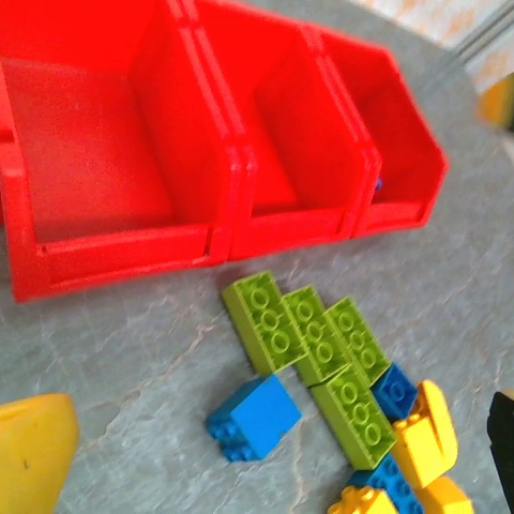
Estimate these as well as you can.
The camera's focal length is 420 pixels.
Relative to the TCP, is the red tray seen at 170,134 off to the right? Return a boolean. false
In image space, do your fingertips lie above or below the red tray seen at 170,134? In the photo, the fingertips are below the red tray seen at 170,134.
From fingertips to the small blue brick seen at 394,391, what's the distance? Estimated at 25.9 centimetres.
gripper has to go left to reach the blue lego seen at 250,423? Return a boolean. true
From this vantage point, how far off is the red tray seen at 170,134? That's 28.2 centimetres.
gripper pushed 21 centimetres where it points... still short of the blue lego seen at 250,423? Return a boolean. false
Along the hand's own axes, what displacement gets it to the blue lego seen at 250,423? You'd move 1.6 centimetres left, 11.2 centimetres down and 10.0 centimetres forward.
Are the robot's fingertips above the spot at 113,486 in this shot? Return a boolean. True.
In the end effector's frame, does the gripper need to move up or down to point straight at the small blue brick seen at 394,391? It's down.
